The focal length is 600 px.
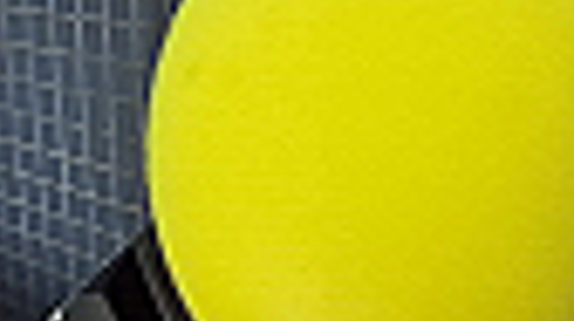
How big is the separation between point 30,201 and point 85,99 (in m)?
0.238

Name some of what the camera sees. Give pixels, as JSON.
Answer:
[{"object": "yellow sponge", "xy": [440, 160]}]

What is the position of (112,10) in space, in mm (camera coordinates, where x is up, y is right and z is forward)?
(195, -225, 777)

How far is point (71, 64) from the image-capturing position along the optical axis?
33.21 inches

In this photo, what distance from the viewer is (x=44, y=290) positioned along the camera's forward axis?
3.341 feet

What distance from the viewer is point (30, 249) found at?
100.6 cm

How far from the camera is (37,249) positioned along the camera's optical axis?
0.997 metres

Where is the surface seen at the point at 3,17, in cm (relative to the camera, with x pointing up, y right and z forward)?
(21.4, -42.2, 89.5)

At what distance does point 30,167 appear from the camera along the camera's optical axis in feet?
3.115

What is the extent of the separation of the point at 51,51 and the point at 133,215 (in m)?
0.262

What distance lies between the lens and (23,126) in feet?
3.057

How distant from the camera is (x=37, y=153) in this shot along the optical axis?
0.932m

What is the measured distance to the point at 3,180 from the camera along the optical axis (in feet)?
3.269
